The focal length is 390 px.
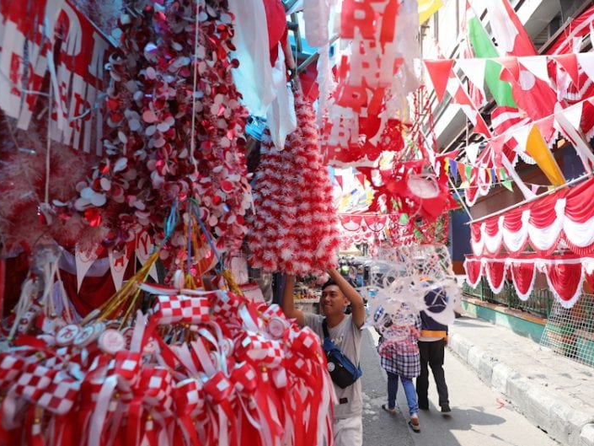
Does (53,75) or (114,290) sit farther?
(114,290)

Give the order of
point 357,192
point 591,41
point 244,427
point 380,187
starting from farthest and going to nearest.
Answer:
point 357,192
point 591,41
point 380,187
point 244,427

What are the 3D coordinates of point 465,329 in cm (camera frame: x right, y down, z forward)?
(450, 284, 1027)

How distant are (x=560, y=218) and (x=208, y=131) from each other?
4989 millimetres

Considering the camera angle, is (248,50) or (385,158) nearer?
(248,50)

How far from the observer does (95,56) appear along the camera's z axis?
155 centimetres

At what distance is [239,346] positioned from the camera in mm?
1030

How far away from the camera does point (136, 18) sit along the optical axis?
151cm

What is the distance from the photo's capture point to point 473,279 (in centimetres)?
1015

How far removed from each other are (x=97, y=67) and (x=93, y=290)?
139cm

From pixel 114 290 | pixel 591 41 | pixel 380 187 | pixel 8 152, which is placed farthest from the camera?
pixel 591 41

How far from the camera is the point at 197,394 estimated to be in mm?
864

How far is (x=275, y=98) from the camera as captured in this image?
217 cm

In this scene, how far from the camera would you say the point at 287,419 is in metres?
1.04

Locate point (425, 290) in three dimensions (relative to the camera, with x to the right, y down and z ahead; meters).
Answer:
(0.86, 0.45, 2.58)

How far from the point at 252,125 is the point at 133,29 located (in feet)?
6.74

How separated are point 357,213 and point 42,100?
953cm

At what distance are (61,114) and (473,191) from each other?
837 centimetres

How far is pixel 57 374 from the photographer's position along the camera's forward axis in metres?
0.81

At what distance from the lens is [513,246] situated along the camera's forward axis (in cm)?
672

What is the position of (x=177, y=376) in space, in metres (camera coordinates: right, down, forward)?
(-0.29, 0.37, 0.95)

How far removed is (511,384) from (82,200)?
6369mm

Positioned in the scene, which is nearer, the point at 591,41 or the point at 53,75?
the point at 53,75
